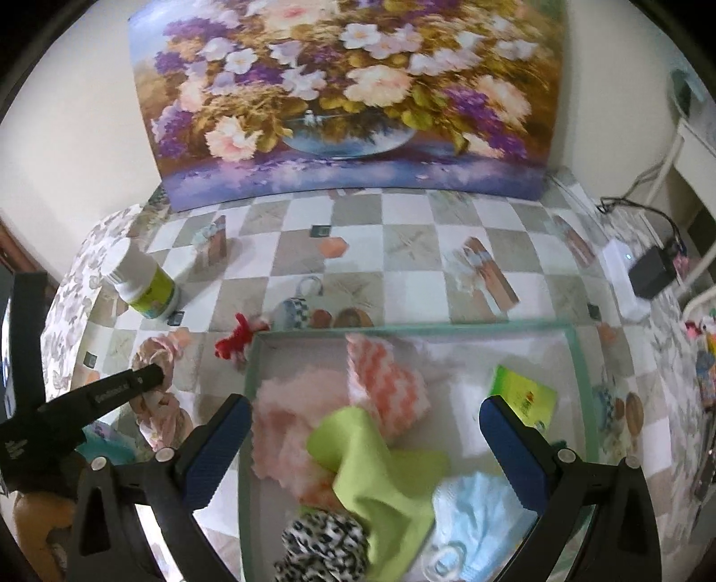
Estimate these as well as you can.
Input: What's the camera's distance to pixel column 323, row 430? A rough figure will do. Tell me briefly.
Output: The depth of pixel column 323, row 430 is 0.16 meters.
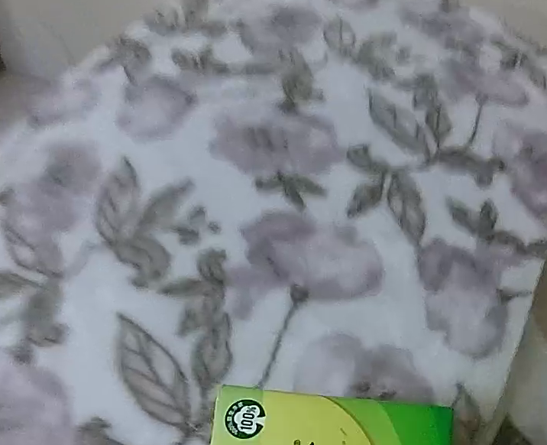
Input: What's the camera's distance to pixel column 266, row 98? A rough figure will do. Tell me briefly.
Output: The depth of pixel column 266, row 98 is 0.28 meters.
